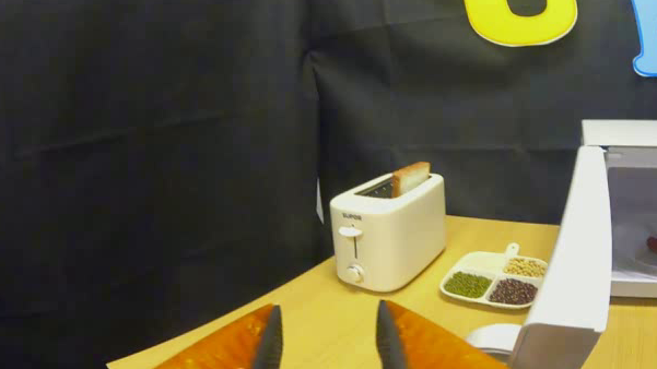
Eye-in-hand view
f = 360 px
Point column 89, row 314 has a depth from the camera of 60.5cm.
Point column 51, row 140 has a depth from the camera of 53.3cm.
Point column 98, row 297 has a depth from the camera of 62.4cm.
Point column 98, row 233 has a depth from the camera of 62.3cm.
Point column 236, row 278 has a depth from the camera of 87.5cm.
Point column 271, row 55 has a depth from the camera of 86.7cm.
